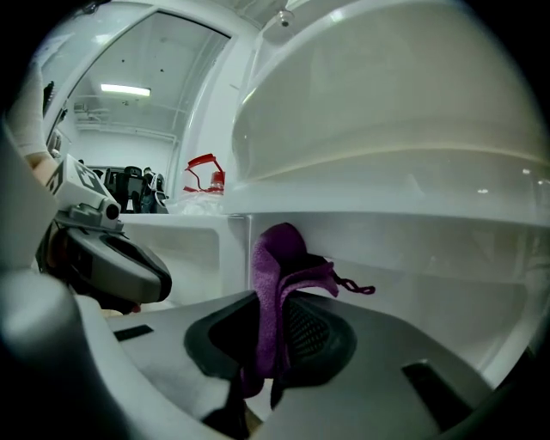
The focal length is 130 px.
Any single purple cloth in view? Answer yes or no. yes
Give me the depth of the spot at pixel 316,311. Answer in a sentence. The camera is 6.4 cm from the spot at pixel 316,311.
